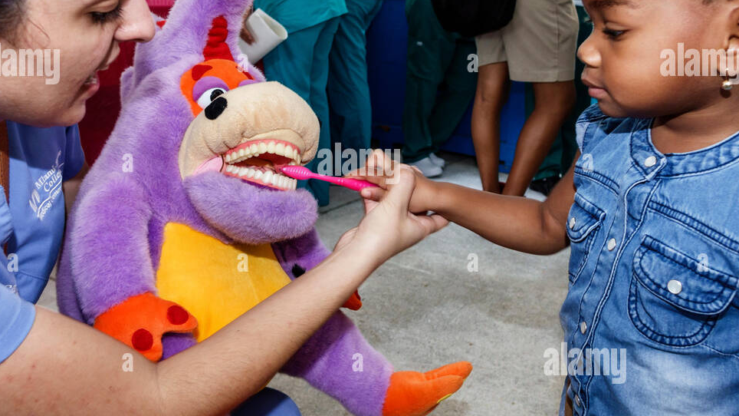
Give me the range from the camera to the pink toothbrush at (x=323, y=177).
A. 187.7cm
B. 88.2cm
B. 88.2cm
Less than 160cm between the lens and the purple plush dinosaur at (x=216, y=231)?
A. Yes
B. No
A. Yes
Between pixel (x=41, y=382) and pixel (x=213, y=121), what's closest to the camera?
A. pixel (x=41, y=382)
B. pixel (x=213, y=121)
A. pixel (x=41, y=382)
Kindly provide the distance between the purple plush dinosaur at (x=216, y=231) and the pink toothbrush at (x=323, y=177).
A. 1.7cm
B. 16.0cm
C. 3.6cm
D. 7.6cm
B. 16.0cm
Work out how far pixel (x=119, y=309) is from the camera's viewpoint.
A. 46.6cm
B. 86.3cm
B. 86.3cm
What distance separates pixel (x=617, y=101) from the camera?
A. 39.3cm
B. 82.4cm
B. 82.4cm
